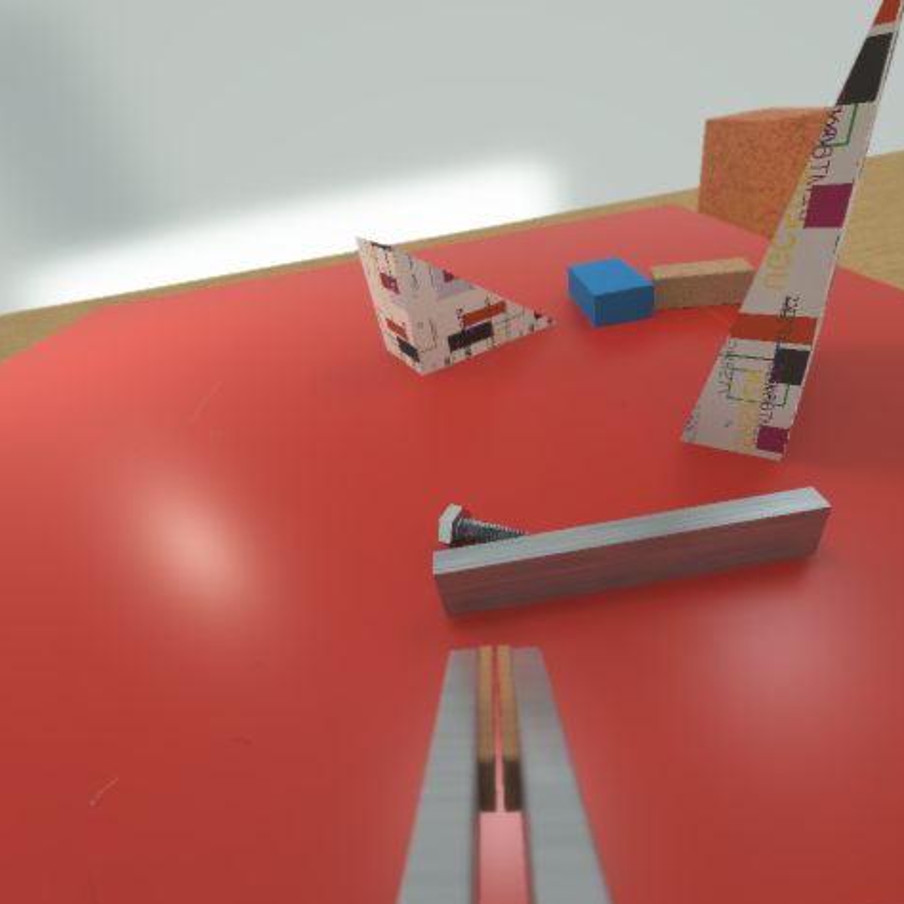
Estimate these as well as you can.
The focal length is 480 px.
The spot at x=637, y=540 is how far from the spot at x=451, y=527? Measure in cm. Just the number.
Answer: 7.1
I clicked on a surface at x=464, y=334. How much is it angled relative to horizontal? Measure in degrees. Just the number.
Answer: 90
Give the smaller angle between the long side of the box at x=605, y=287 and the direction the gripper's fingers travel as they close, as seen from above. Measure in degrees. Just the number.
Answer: 85
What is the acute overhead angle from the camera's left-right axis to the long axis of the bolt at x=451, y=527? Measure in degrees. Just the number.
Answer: 30
